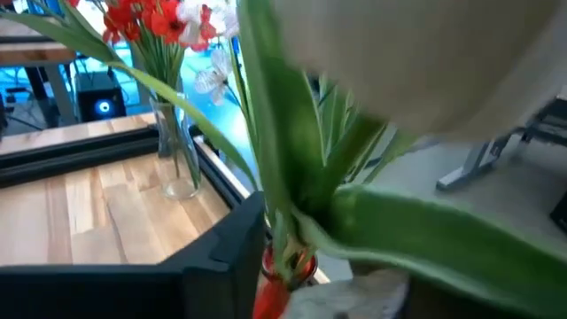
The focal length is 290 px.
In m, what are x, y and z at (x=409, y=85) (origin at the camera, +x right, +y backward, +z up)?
(0.031, -0.069, 0.017)

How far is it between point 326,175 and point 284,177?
0.015 metres

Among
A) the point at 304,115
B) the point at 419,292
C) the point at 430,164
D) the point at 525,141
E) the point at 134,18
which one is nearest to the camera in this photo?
the point at 419,292

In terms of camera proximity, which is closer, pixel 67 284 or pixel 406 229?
pixel 67 284

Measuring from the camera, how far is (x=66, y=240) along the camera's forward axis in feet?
1.099

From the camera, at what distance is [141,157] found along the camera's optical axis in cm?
49.8

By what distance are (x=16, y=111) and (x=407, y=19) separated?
114.46 inches

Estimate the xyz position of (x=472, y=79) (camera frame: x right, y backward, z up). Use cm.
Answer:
(4.2, -6.3, 1.7)

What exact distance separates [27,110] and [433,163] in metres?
3.088

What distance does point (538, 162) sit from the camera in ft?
7.396

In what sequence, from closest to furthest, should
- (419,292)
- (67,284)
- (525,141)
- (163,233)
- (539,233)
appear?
(67,284) → (419,292) → (163,233) → (539,233) → (525,141)

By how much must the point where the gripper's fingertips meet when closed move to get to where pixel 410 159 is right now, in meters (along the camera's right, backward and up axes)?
(0.976, -2.094, -0.005)

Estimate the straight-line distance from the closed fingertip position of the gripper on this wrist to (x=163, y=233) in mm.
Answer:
301

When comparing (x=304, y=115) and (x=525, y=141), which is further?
(x=525, y=141)

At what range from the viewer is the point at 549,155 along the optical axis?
2366mm

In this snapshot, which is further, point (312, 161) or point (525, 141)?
point (525, 141)

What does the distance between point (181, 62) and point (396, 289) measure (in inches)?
11.89

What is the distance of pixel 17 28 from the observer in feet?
4.516

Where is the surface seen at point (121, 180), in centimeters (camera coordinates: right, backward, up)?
(-24.7, -44.1, -3.6)

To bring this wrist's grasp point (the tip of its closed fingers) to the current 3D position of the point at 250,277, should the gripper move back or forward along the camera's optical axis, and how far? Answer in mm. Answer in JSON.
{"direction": "back", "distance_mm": 35}

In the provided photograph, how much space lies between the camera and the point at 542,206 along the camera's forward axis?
1.783m

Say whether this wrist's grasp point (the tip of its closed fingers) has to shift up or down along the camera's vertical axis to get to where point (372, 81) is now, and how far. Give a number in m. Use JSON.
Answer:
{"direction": "up", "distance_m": 0.037}

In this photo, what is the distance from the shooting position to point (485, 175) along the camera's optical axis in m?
2.063

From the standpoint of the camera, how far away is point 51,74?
119.7cm

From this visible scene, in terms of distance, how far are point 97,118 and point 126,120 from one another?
4.900 feet

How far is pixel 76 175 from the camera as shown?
17.45 inches

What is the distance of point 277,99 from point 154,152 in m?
0.474
